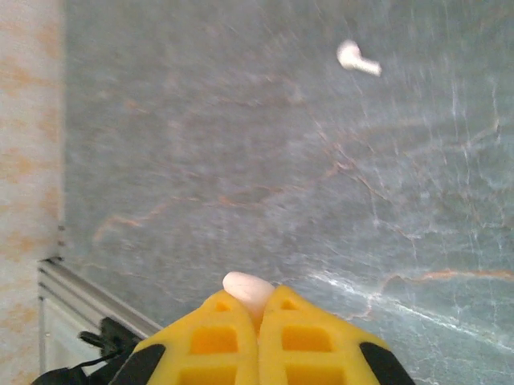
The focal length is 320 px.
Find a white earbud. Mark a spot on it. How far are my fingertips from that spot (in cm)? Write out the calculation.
Where the fingertips would meet: at (261, 307), depth ≈ 9.3 cm
White earbud: at (246, 289), depth ≈ 8.7 cm
Forward = object depth - fingertip depth = 8.7 - 9.3 = -0.6 cm
Right of the fingertips ≈ -0.4 cm
Down from the fingertips ≈ -0.8 cm
Straight-line distance = sqrt(forward^2 + right^2 + down^2) = sqrt((-0.6)^2 + (-0.4)^2 + (-0.8)^2) = 1.1 cm
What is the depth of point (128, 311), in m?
0.438
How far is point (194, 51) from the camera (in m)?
0.321
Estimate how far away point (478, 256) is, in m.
0.206
